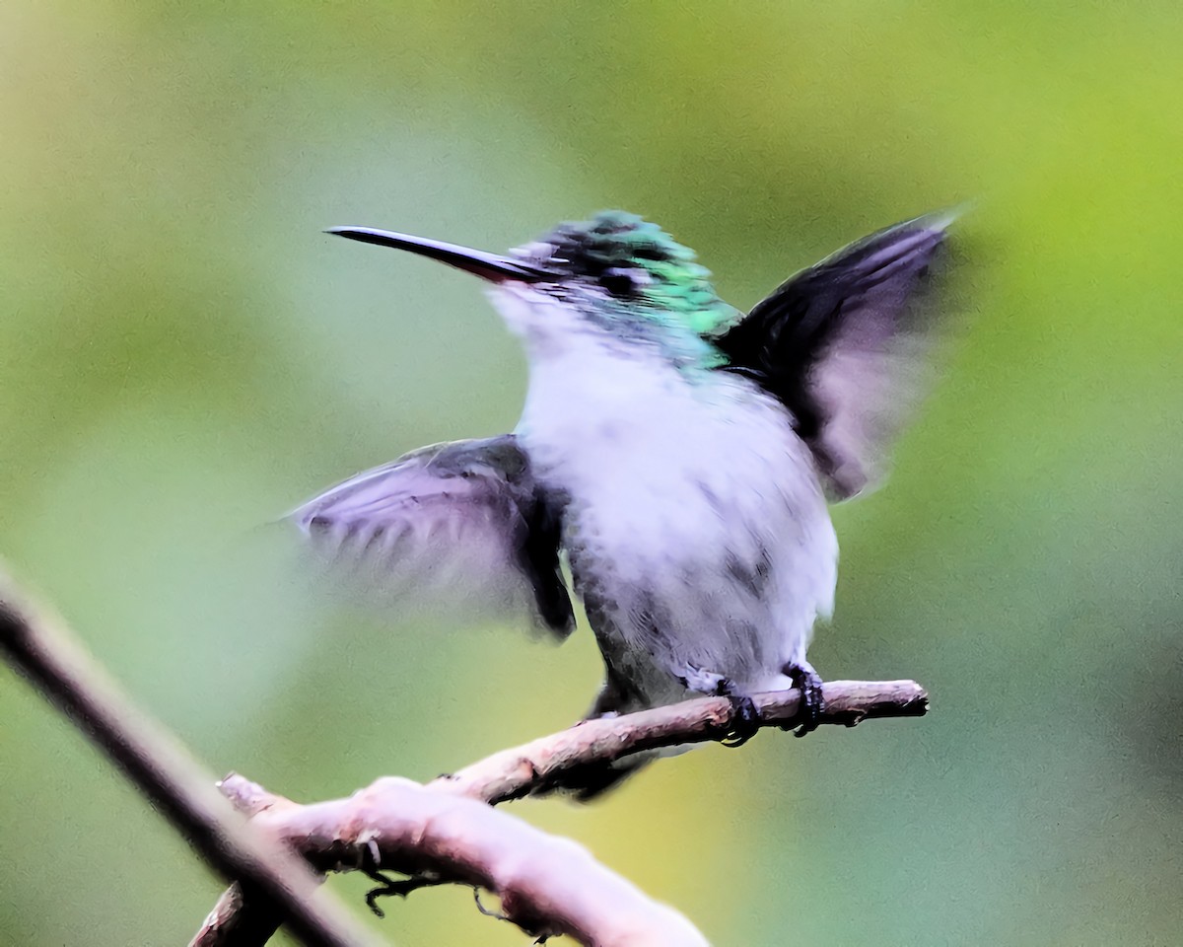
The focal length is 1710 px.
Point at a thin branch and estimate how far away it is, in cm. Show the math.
Pixel: (666, 730)
Edges: (428, 783), (918, 685)
Size in the image = √((918 - 428)² + (783 - 685)²) = 500 px
Real size ≈ 4.4 cm
Depth = focal length × real size / size in the image = 1710 × 4.4 / 500 = 15.0 cm
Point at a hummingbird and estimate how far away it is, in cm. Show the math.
Pixel: (661, 457)
Edges: (395, 585), (935, 315)
Size in the image = √((935 - 395)² + (585 - 315)²) = 604 px
Real size ≈ 5.8 cm
Depth = focal length × real size / size in the image = 1710 × 5.8 / 604 = 16.4 cm
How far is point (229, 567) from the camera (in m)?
0.169
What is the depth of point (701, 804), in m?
0.167
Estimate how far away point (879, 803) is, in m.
0.168
